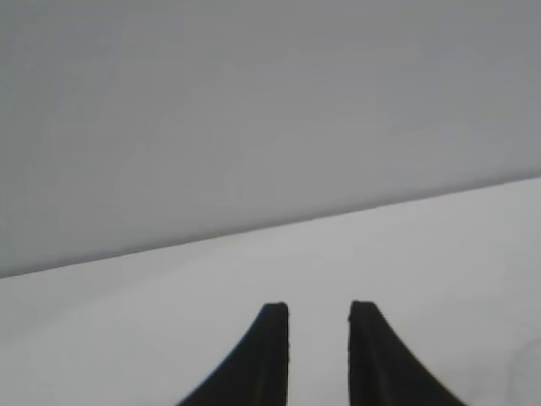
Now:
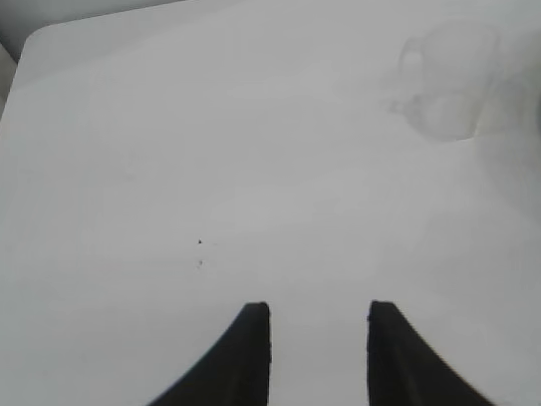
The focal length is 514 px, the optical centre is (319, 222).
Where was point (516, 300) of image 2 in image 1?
out of view
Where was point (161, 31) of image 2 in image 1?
[99, 325]
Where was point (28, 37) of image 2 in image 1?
out of view
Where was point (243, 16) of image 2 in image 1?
[219, 299]
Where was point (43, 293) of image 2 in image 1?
out of view
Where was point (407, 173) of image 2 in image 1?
out of view
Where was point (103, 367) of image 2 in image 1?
out of view
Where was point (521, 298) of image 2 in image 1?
out of view
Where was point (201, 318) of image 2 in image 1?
out of view
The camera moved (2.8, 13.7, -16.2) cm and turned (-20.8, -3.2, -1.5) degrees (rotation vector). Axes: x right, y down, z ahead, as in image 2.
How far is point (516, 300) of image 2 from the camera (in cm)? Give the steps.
Same point in image 1: out of view, so can't triangulate
Estimated depth ≈ 36.2 cm
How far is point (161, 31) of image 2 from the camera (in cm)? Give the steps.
Same point in image 1: (99, 325)
Lens distortion: small
Corrected for the turn = (99, 325) rotated by (20.8, 3.2, 1.5) degrees = (133, 131)
Shift in y = 131 - 31 = 100 px
Pixels from centre = 131 - 222 = -91 px
Depth = (focal length · move down - pixels from centre · move ahead) / shift = (514 · 13.7 - (-91) · (-16.2)) / 100 = (7041.8 - 1474.2) / 100 = 5567.6 / 100 = 55.7 cm
